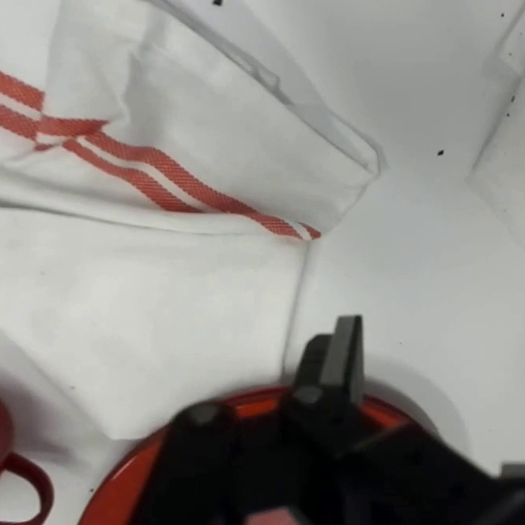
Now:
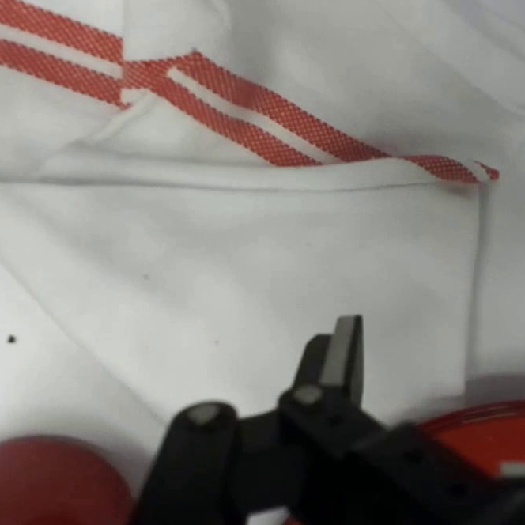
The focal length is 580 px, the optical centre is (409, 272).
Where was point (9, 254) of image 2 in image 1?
out of view
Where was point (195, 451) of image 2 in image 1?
on the gripper
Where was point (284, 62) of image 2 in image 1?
[170, 133]
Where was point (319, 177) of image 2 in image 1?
[185, 222]
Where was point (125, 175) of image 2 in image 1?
[34, 200]
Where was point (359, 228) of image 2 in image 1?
[212, 257]
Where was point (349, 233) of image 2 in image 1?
[203, 260]
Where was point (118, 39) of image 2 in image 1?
[40, 92]
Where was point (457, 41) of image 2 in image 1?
[303, 140]
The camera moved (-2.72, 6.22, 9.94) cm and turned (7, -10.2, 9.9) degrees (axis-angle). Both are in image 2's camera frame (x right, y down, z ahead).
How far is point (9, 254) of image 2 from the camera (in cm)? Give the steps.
Same point in image 1: out of view, so can't triangulate
Depth ≈ 20.3 cm
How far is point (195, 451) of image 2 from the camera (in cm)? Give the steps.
Same point in image 1: it moves with the camera, so can't triangulate
Depth ≈ 9.8 cm
